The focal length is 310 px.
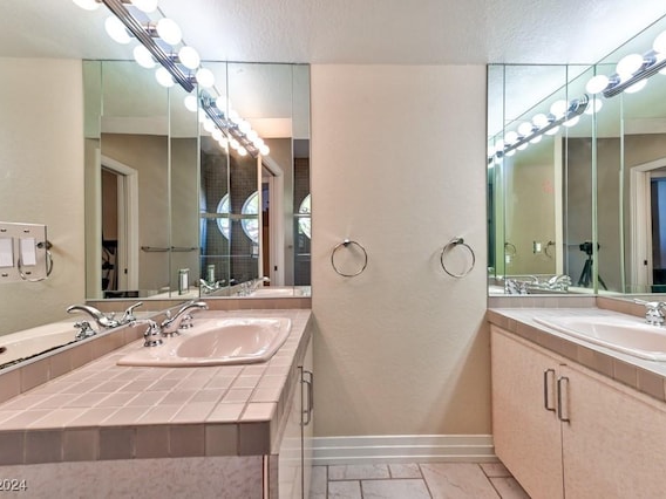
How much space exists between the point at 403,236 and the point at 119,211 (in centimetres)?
135

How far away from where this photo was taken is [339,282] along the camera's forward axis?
175cm

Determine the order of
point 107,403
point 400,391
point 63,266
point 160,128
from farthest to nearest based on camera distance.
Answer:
point 400,391 > point 160,128 > point 63,266 > point 107,403

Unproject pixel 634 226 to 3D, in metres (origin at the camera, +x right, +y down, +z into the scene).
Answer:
(1.60, -0.12, 1.62)

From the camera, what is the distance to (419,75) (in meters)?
1.75

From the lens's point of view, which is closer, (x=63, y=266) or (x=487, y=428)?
(x=63, y=266)

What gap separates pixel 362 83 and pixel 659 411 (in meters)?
1.81

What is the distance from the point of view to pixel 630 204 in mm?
1641

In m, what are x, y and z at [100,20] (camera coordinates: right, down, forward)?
(-0.87, -0.86, 1.16)

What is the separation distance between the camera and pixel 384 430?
1.74 m

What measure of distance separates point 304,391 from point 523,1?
1.89m

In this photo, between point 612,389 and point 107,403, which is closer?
point 107,403

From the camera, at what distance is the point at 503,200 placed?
72.4 inches

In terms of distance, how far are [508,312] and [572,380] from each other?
57 centimetres

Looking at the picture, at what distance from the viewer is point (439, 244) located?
1752 millimetres

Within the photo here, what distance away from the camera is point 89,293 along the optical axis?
3.42ft

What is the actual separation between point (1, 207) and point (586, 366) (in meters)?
1.79

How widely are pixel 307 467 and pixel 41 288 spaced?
116 cm

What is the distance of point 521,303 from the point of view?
1.77 meters

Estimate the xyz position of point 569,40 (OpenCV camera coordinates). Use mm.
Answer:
(1211, -1073, 1569)

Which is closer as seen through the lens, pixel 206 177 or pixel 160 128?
pixel 160 128

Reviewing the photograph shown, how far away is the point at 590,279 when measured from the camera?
1802mm

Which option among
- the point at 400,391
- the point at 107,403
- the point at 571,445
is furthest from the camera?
the point at 400,391
